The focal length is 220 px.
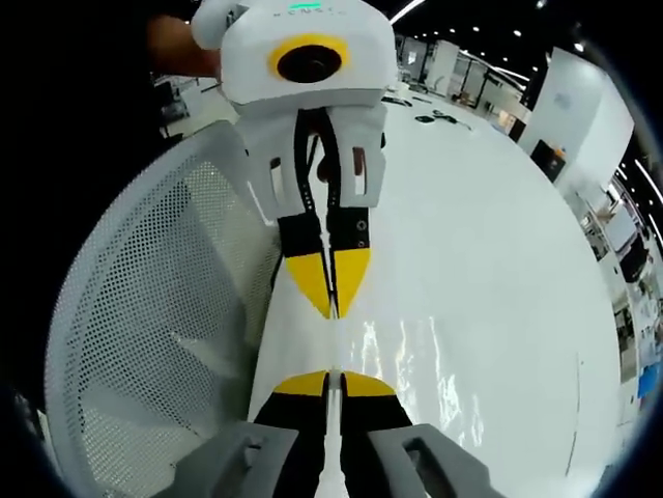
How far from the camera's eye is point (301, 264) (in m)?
0.131

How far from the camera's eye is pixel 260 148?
10.4 centimetres

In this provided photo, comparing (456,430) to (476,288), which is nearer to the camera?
(456,430)

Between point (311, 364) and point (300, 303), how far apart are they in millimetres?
66

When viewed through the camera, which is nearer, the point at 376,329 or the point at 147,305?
the point at 147,305

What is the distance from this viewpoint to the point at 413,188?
1.190 ft

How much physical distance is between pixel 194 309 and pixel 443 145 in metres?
0.700

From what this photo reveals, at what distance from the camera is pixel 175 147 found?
0.472 feet

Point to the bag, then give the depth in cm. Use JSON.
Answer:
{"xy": [398, 358], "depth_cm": 20.8}

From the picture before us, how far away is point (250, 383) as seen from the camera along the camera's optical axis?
201mm

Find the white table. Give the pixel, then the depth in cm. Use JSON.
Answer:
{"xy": [487, 218], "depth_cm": 35.3}

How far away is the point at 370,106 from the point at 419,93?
1.493m

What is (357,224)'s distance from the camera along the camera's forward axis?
126 mm

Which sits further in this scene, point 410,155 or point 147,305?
point 410,155

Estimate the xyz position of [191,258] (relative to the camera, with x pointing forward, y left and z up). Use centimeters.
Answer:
(17.5, 13.2, 0.9)

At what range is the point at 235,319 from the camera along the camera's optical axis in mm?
213

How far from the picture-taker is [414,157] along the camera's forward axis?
434 mm

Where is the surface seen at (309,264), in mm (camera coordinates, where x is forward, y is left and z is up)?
(131, 14, 3)

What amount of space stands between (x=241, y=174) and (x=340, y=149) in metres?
0.167
